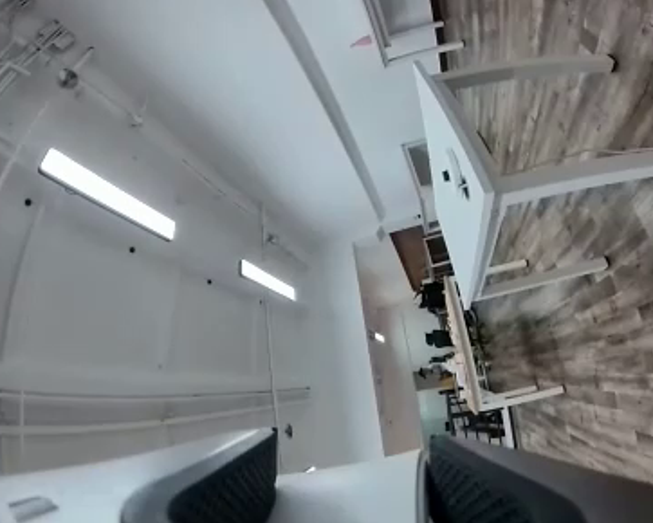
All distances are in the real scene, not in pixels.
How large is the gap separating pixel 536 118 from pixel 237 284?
11.469ft

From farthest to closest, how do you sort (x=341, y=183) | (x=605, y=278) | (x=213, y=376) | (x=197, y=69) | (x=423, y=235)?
(x=423, y=235)
(x=341, y=183)
(x=213, y=376)
(x=197, y=69)
(x=605, y=278)

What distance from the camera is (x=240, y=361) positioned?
325.4cm

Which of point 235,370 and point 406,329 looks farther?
point 406,329

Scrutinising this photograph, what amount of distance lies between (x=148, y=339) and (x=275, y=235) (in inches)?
90.50

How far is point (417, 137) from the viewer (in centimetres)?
329.0

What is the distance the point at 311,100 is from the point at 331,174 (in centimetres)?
113.6

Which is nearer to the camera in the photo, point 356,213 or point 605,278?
point 605,278

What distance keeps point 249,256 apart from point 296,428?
2.746 metres

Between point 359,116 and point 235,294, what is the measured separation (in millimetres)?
2661

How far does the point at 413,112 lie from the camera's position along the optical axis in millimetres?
2963

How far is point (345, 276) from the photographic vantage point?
16.089ft

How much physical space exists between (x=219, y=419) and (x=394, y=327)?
4.081 meters

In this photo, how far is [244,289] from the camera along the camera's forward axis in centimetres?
367.9

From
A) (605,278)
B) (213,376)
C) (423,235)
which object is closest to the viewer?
(605,278)

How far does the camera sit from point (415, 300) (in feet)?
18.259

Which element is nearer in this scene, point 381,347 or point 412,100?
point 412,100

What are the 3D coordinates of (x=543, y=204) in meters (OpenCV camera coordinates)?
(1.338, -0.401, 1.409)

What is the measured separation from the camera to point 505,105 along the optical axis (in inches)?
60.29

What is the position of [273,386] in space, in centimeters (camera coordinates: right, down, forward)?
(-65.1, 145.8, 297.3)

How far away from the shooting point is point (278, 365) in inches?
152.39

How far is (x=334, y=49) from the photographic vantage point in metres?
2.304

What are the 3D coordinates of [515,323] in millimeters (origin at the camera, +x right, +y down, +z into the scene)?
(2008, 617, 2452)
